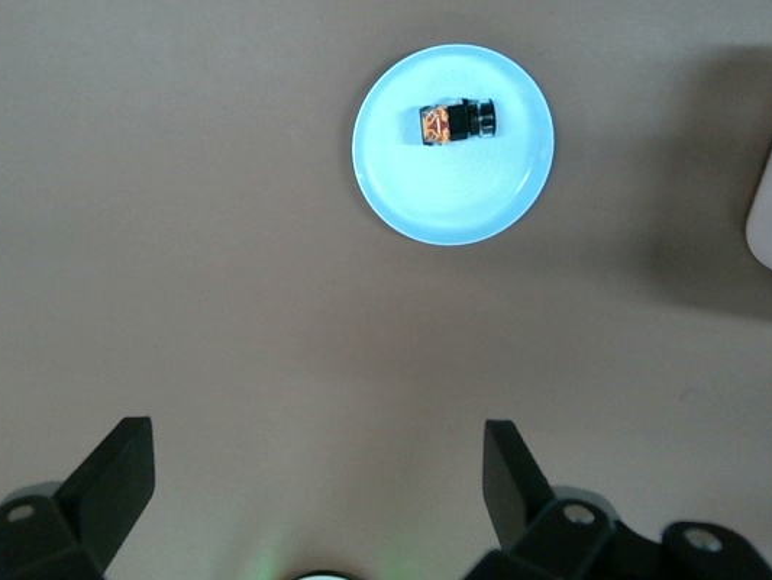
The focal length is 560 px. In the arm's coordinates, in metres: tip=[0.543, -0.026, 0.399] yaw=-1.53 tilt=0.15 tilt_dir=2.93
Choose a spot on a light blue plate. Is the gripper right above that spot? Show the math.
Light blue plate: at (459, 192)
Where the gripper would land: (358, 206)
Gap right in the image ≈ 0.099 m
Gap up in the image ≈ 0.013 m
Image right, in the arm's axes = (cos(yaw), sin(yaw)) = (cos(-1.53), sin(-1.53)) = (0.041, -0.999)
Image up, in the arm's axes = (-sin(yaw), cos(yaw)) = (0.999, 0.041)
Move = gap right · image right + gap up · image up = 0.099 · (0.041, -0.999) + 0.013 · (0.999, 0.041) = (0.017, -0.098) m
New position = tip + move = (0.543, -0.026) + (0.017, -0.098) = (0.560, -0.124) m
Distance to move = √(0.017² + (-0.098)²) = 0.099 m
Lined up (within 0.02 m)? 0.099 ≥ 0.02, so no
